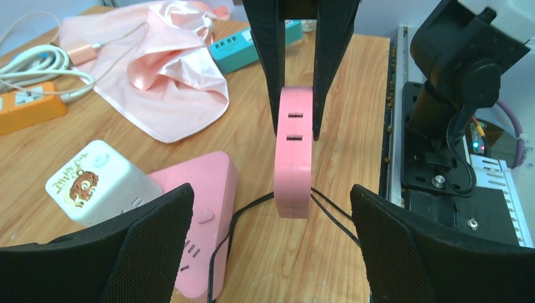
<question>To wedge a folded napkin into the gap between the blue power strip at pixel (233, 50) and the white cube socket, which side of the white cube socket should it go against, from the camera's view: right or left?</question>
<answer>right</answer>
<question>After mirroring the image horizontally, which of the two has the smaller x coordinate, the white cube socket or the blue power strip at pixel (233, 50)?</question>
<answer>the blue power strip</answer>
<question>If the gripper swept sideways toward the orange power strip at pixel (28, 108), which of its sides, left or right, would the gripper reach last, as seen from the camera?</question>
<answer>left</answer>
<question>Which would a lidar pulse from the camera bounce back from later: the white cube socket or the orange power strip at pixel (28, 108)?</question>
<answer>the orange power strip</answer>
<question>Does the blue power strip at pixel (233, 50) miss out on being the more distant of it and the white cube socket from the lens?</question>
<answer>no</answer>
